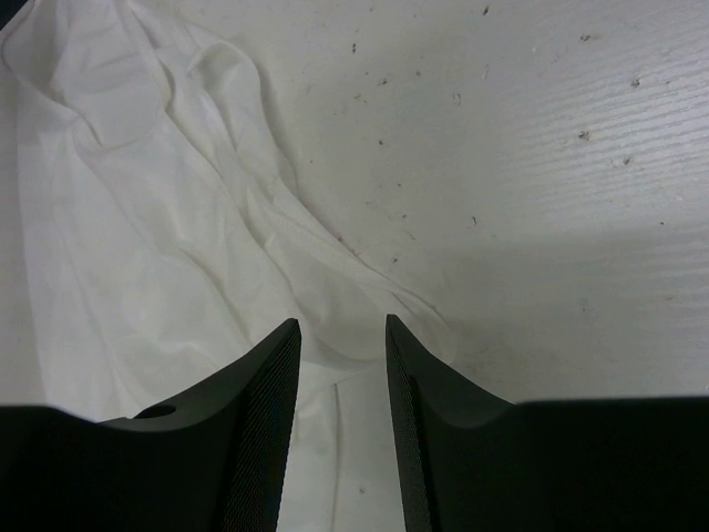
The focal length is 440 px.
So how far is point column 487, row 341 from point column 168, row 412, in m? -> 0.118 m
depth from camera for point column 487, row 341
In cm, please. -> 16.0 cm
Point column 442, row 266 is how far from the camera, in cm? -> 16.6 cm
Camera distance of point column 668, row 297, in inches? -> 5.2 in
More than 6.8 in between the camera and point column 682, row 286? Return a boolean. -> false
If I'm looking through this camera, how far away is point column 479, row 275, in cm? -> 16.0 cm
